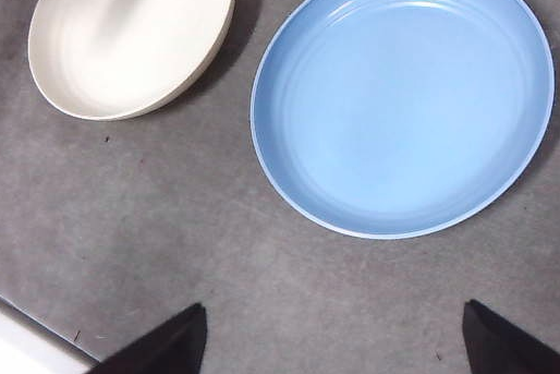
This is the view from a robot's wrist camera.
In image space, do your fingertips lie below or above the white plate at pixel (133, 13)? below
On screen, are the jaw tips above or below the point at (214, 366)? above
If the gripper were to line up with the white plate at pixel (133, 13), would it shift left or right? left
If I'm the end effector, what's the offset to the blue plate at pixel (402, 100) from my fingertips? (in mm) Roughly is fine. right by 47 millimetres / up by 13 millimetres / forward by 242 millimetres
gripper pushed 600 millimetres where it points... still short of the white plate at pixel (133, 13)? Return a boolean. false
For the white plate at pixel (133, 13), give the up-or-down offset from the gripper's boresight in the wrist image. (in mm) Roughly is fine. up by 68 millimetres
